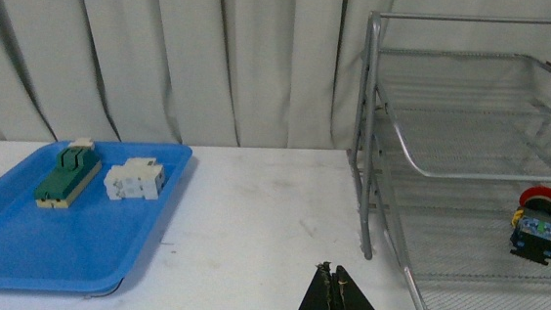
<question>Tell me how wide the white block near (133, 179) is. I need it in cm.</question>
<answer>8.4 centimeters, roughly.</answer>
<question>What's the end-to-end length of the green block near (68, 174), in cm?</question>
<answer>My estimate is 12.3 centimeters.</answer>
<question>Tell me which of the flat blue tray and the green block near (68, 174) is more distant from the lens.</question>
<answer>The green block lies farther out.</answer>
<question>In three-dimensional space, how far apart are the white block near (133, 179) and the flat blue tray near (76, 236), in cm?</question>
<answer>About 10.7 centimeters, straight-line.</answer>
